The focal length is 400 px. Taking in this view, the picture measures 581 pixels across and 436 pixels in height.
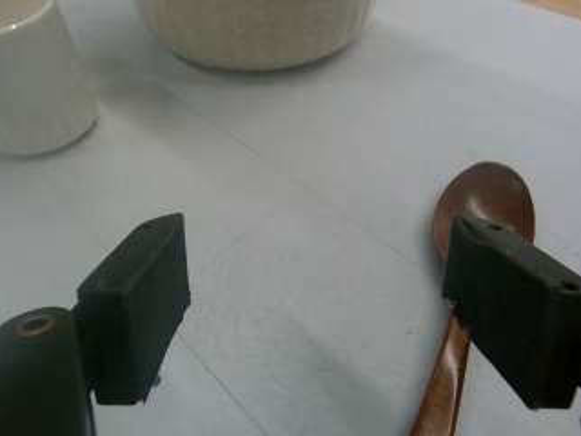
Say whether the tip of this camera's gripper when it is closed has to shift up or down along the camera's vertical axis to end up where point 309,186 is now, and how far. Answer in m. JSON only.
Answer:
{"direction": "up", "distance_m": 0.023}

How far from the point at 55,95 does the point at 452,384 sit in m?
0.22

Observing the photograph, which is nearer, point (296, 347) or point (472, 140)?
point (296, 347)

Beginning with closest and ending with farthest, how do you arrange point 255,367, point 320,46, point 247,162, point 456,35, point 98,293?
point 98,293
point 255,367
point 247,162
point 320,46
point 456,35

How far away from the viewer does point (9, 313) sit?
15.7 centimetres

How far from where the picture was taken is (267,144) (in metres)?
0.22

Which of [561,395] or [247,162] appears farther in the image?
[247,162]

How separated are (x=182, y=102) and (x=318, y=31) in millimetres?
95

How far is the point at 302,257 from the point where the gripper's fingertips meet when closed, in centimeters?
6.5

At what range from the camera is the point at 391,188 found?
0.20 m

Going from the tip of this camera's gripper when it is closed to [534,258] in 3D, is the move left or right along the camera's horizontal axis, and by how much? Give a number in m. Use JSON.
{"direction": "right", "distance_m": 0.041}

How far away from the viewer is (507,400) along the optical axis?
0.14 meters

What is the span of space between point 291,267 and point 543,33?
29.6 centimetres

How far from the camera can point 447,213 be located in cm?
18.4

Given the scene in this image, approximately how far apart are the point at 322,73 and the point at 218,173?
115mm

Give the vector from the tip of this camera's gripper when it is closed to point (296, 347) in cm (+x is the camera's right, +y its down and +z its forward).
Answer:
(-0.4, 4.3, 3.8)

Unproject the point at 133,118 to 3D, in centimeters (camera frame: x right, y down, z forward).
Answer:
(-9.6, -6.0, 23.8)

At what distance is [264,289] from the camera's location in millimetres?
166

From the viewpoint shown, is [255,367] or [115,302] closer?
[115,302]

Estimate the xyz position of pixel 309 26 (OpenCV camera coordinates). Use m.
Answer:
(0.011, -0.113, 0.231)

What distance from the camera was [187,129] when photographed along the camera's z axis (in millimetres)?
232

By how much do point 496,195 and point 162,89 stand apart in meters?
0.21

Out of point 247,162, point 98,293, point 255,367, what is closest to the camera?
point 98,293

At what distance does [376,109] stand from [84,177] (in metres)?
0.17

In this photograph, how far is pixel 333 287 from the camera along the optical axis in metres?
0.17

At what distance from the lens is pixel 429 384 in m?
0.14

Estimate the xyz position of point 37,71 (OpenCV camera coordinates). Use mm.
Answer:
(-120, -69, 182)
